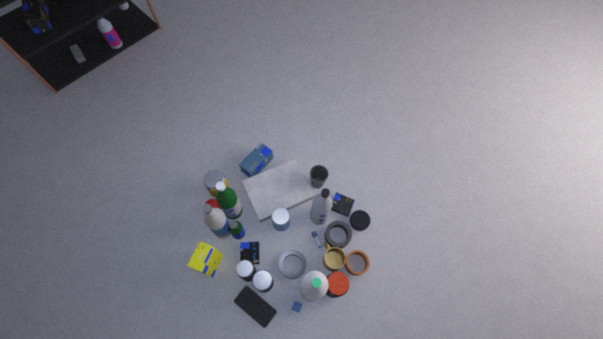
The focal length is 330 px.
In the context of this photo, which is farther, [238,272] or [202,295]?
[202,295]

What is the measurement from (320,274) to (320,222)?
0.313 metres

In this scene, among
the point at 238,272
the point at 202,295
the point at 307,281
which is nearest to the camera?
the point at 307,281

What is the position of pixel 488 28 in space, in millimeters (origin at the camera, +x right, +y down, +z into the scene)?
(1068, -806, 1902)

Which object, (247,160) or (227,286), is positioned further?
(247,160)

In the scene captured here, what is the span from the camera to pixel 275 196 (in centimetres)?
140.5

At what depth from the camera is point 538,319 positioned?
1284 mm

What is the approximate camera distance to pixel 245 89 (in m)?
1.677

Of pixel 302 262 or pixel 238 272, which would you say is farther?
pixel 302 262

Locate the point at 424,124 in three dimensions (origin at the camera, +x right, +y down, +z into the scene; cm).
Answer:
(60.4, -21.9, 162.6)

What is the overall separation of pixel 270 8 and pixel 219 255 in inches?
55.63

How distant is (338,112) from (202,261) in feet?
3.064

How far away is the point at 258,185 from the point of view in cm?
142.2

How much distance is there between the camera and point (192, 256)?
1168 millimetres

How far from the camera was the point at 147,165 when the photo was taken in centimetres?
149.0

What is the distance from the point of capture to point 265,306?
1.264m

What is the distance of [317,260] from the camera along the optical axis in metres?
1.347

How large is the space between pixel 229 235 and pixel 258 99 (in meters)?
0.684

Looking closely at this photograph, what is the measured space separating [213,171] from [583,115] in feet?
6.009

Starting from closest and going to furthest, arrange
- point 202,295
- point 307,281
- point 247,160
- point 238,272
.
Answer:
point 307,281 → point 238,272 → point 202,295 → point 247,160

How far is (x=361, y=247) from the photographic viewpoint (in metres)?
1.375

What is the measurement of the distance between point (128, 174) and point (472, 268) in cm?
151.7

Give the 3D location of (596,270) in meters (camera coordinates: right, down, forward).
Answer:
(1.214, 0.414, 1.368)
